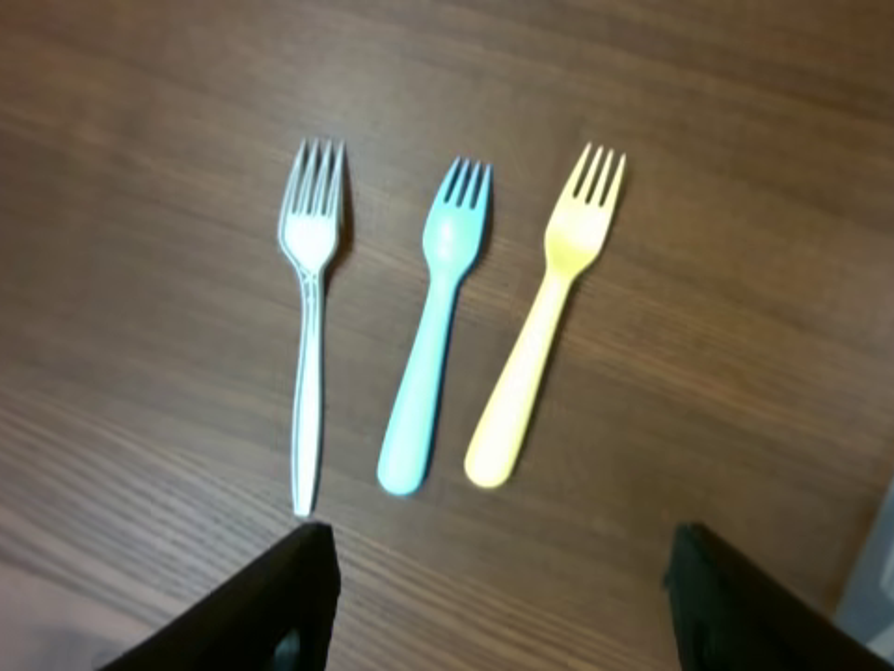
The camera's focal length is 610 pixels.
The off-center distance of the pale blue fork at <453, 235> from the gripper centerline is 1 in to the left.
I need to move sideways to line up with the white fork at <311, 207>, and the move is 4 in to the left.
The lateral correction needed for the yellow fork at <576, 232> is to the right.
